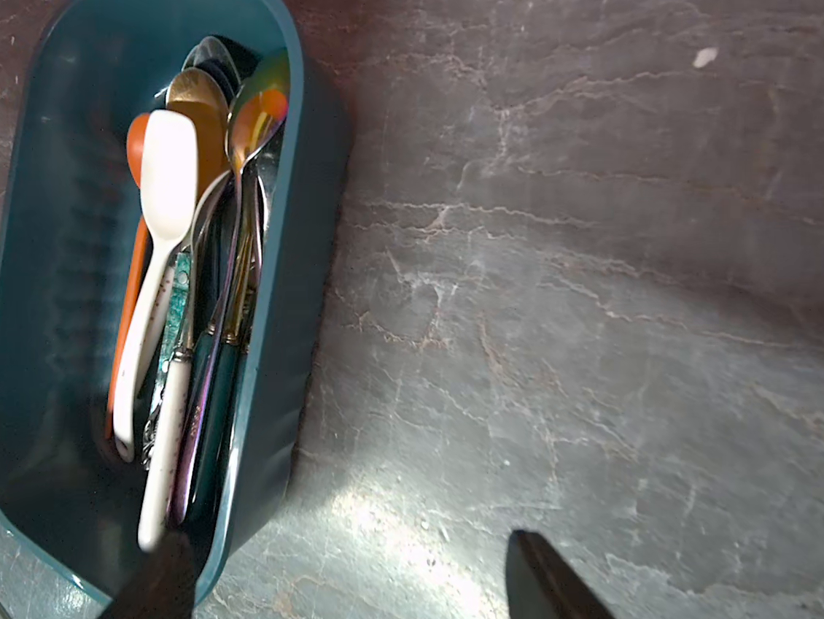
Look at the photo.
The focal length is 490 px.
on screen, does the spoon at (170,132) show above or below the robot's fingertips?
above
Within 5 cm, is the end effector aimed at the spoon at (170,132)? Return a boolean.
false
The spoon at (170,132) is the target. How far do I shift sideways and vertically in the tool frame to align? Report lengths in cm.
left by 9 / up by 4
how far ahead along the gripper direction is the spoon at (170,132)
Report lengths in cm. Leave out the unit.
19
